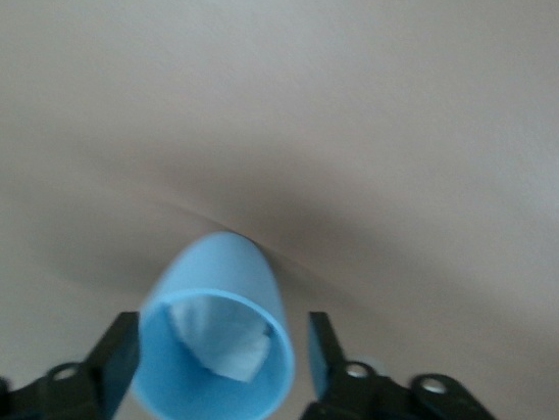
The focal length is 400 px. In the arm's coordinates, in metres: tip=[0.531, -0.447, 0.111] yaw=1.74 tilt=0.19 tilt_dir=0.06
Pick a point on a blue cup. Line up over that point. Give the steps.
Blue cup: pixel (222, 269)
Spot straight below the gripper: (230, 268)
Gap right in the picture ~ -0.003 m
Gap up in the picture ~ 0.005 m
Picture right, in the arm's axes = (cos(yaw), sin(yaw)) = (cos(1.74), sin(1.74)) = (-0.168, 0.986)
Picture up, in the arm's axes = (-sin(yaw), cos(yaw)) = (-0.986, -0.168)
Move = gap right * picture right + gap up * picture up = -0.003 * (-0.168, 0.986) + 0.005 * (-0.986, -0.168) = (-0.004, -0.004) m
New position = tip + move = (0.531, -0.447) + (-0.004, -0.004) = (0.527, -0.451) m
Distance to move = sqrt((-0.004)**2 + (-0.004)**2) = 0.006 m
Lined up before the move (within 0.02 m)? 0.006 < 0.02, so yes
